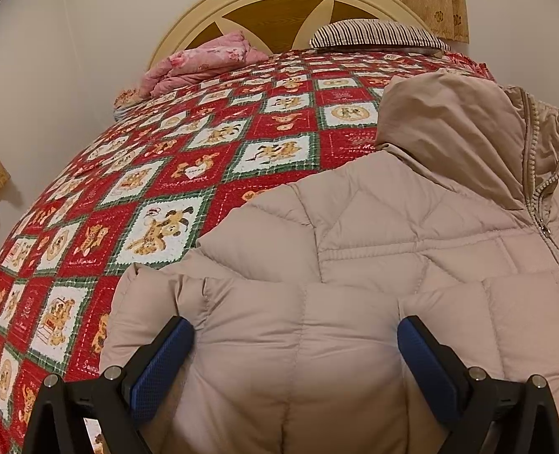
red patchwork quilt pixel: (157,191)
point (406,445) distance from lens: 6.1 cm
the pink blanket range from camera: 87.9 cm
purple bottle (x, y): not visible
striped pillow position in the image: (378,33)
